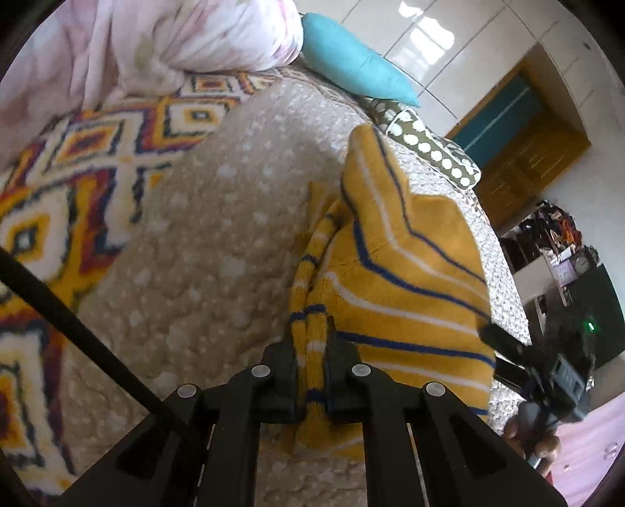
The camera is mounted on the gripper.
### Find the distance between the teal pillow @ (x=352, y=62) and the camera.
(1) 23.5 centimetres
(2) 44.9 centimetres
(2)

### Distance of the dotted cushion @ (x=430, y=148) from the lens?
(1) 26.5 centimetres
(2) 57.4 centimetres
(2)

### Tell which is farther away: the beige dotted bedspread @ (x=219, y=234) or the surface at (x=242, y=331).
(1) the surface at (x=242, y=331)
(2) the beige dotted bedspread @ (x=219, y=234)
(2)

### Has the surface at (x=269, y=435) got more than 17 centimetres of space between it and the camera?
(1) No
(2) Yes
(1)

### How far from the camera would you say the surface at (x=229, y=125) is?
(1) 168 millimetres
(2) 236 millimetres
(2)

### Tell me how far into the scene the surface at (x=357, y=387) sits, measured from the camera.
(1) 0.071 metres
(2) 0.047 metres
(1)

